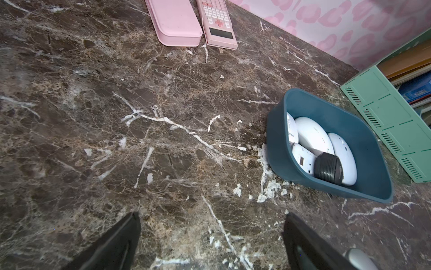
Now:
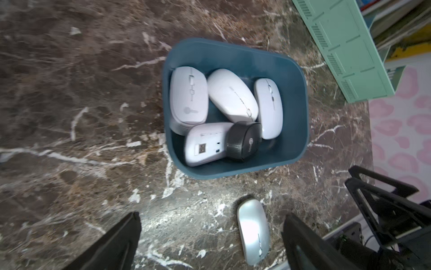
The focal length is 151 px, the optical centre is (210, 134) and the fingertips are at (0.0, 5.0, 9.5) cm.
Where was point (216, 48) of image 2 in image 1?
[309, 98]
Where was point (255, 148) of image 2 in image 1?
[341, 179]
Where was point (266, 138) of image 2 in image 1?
[344, 182]
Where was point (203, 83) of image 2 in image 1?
[294, 122]
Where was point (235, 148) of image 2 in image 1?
[327, 170]
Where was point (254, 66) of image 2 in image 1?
[326, 122]
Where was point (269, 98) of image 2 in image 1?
[342, 147]
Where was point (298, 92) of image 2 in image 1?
[369, 147]
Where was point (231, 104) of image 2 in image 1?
[315, 141]
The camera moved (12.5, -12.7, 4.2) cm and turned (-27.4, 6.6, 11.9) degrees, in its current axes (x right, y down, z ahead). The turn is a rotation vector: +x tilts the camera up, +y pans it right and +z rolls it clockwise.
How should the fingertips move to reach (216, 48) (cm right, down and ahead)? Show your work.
In image 1: (309, 98)
Lens distortion: small
Without the rotation = (309, 98) rotated by (27.4, -6.6, -11.9) degrees = (292, -15)
Parallax in x = 292 - 216 = 76 px
Pixels from centre = 292 - 210 = 82 px
Depth = (focal length * move right - pixels from centre * move ahead) / parallax = (151 * 12.5 - 82 * 4.2) / 76 = (1887.5 - 344.4) / 76 = 1543.1 / 76 = 20.3 cm
Right of the camera: about 0.8 cm
Down from the camera: about -10.9 cm
Offset = (right, down, depth) - fingertips = (0.8, -10.9, 20.3) - (0.0, 5.0, 9.5) = (0.8, -15.9, 10.8) cm
Between the fingers? no
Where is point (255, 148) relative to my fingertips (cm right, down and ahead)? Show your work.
In image 1: (341, 179)
Lens distortion: small
Without the rotation = (341, 179) rotated by (27.4, -6.6, -11.9) degrees = (313, 80)
Parallax in y = 80 - 148 = -68 px
Pixels from centre = 80 - 134 = -54 px
Depth = (focal length * move down - pixels from centre * move ahead) / parallax = (151 * (-12.7) - (-54) * 4.2) / (-68) = (-1917.7 - (-226.8)) / (-68) = -1690.9 / (-68) = 24.9 cm
Right of the camera: about 7.3 cm
Down from the camera: about 2.2 cm
Offset = (right, down, depth) - fingertips = (7.3, 2.2, 24.9) - (0.0, 5.0, 9.5) = (7.3, -2.8, 15.4) cm
Between the fingers? no
